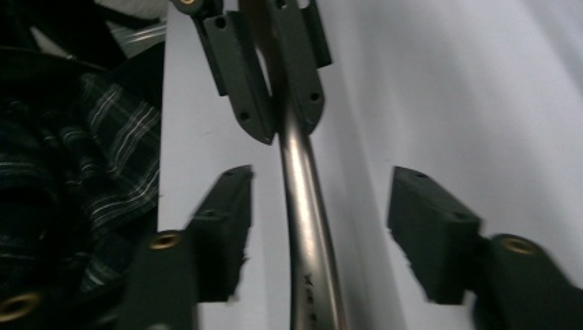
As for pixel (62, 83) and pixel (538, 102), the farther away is pixel (62, 83).
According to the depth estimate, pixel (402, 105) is one hundred sixty-nine millimetres from the camera.
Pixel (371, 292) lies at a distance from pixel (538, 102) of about one hundred thirty-one millimetres.
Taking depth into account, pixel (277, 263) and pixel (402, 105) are one hundred ten millimetres apart.
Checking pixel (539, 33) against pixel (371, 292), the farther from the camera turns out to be pixel (539, 33).
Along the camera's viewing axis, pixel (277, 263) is one hundred forty-nine millimetres out.
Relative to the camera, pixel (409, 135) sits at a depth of one hundred sixty-one millimetres.
